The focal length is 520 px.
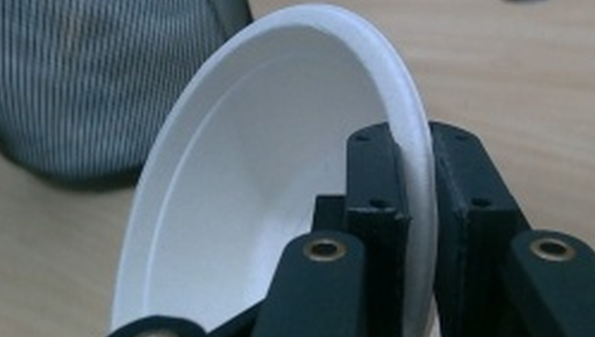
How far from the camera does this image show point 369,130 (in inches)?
4.08

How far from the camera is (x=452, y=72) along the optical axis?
333 millimetres

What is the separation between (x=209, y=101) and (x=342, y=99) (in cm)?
5.4

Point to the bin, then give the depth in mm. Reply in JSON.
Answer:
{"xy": [39, 1], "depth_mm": 272}

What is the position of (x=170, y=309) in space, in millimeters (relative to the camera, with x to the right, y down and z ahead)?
(-44, 50, 196)

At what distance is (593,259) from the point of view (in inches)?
2.50

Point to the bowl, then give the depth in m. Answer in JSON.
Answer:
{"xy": [254, 194], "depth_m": 0.199}

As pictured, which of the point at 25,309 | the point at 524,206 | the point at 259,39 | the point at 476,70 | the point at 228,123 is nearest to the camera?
the point at 259,39

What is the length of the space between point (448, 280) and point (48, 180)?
0.35 m

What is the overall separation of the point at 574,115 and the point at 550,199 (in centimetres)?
6.4

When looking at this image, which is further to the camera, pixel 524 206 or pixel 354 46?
pixel 524 206

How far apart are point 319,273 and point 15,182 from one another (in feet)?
1.24

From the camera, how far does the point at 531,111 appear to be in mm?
288

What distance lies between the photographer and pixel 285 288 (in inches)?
2.53

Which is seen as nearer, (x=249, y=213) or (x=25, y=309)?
(x=249, y=213)

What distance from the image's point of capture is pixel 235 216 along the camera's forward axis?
0.659 feet

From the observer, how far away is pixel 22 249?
0.34 m

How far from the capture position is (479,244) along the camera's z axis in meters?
0.07

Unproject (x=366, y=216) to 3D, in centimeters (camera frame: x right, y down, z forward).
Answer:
(1.0, 0.7, 7.5)
